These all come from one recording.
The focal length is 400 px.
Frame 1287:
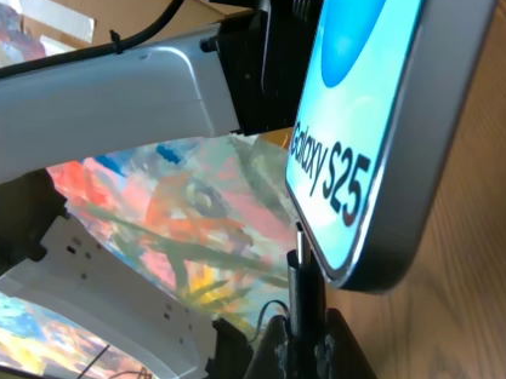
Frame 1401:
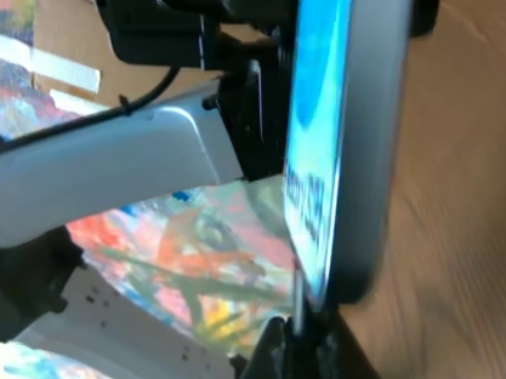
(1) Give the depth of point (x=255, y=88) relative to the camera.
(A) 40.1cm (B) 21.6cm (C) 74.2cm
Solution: B
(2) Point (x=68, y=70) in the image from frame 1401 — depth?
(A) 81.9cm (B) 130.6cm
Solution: A
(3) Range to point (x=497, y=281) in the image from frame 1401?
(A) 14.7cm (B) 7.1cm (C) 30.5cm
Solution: C
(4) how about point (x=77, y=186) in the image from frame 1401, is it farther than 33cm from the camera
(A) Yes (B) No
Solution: B
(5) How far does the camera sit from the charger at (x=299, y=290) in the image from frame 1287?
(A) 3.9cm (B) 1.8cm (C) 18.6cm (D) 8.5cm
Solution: D
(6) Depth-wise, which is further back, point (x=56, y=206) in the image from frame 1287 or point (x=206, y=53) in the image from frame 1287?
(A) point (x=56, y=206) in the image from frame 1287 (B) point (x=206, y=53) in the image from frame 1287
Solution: A
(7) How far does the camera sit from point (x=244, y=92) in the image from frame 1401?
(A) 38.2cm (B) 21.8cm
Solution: B
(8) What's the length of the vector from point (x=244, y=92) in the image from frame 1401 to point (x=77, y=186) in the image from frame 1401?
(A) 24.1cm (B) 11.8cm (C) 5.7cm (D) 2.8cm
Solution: B
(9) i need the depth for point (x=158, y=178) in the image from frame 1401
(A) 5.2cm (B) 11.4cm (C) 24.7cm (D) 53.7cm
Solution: C
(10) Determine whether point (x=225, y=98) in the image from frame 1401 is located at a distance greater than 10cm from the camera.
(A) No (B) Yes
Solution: B
